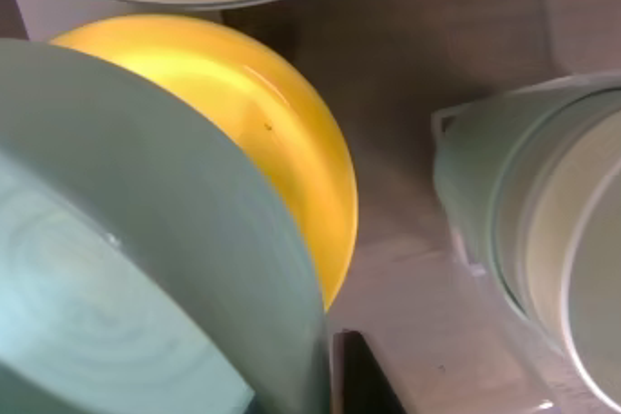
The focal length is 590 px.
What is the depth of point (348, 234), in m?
0.180
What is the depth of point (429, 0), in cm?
24.3
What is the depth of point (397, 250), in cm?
25.8
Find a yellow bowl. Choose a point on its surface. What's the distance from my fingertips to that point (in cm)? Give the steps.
Where the fingertips would meet: pixel (324, 363), depth ≈ 9.5 cm
Yellow bowl: pixel (277, 143), depth ≈ 17.5 cm
Forward = object depth - fingertip depth = 17.5 - 9.5 = 8.0 cm
Right of the fingertips ≈ -1.5 cm
Down from the fingertips ≈ -3.7 cm
Total distance = sqrt(forward^2 + right^2 + down^2) = sqrt(8.0^2 + (-1.5)^2 + (-3.7)^2) = 8.9 cm
